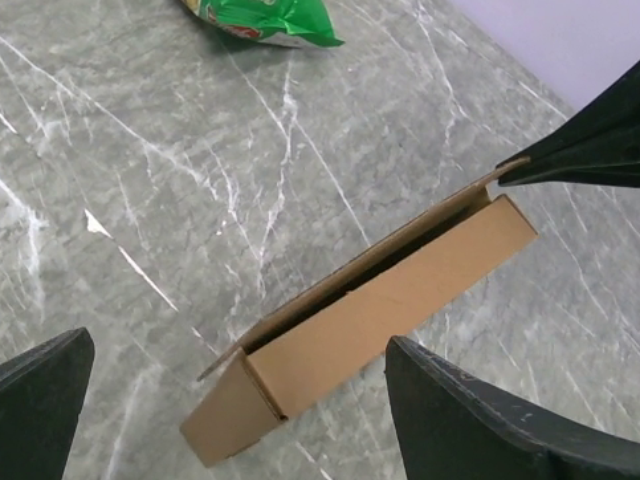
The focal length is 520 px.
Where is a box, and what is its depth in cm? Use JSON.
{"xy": [327, 333], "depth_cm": 22.2}
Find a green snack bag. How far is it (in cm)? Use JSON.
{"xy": [256, 1], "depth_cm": 42.9}
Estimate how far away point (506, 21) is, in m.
0.689
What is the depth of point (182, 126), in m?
0.435
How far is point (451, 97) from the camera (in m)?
0.583
